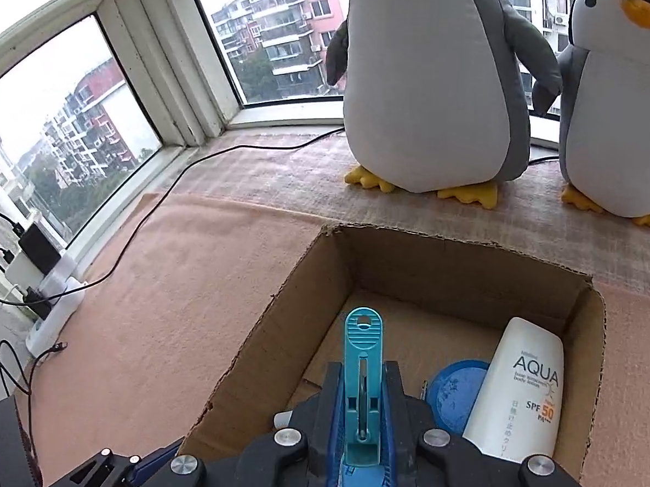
How wide is the teal clip, for grasping purposes (centimeters)?
1 centimeter.

Measure the straight-line distance from the teal clip at x=364, y=330 to the cardboard box at x=446, y=298. (in centimeters)
11 centimeters.

Say which is more distant from the camera: the cardboard box or the teal clip.
The cardboard box.

